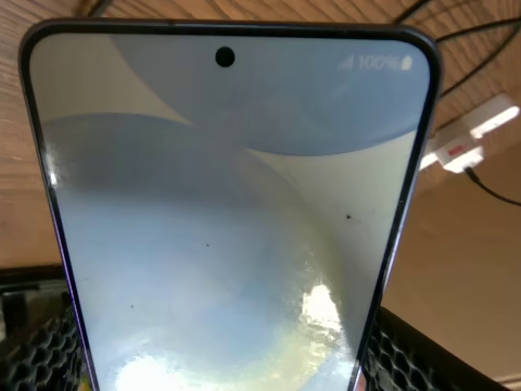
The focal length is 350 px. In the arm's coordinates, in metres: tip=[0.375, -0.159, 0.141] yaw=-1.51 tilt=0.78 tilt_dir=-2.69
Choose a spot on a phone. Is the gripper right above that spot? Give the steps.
Phone: pixel (227, 217)
Spot straight below the gripper: (224, 321)
Gap right in the picture ≈ 0.008 m
Gap up in the picture ≈ 0.030 m
Picture right, in the arm's axes = (cos(yaw), sin(yaw)) = (cos(-1.51), sin(-1.51)) = (0.061, -0.998)
Picture up, in the arm's axes = (-sin(yaw), cos(yaw)) = (0.998, 0.061)
Move = gap right × picture right + gap up × picture up = 0.008 × (0.061, -0.998) + 0.030 × (0.998, 0.061) = (0.030, -0.006) m
New position = tip + move = (0.375, -0.159) + (0.030, -0.006) = (0.405, -0.165) m
Distance to move = √(0.030² + (-0.006)²) = 0.031 m
Lined up (within 0.02 m)? 0.031 ≥ 0.02, so no
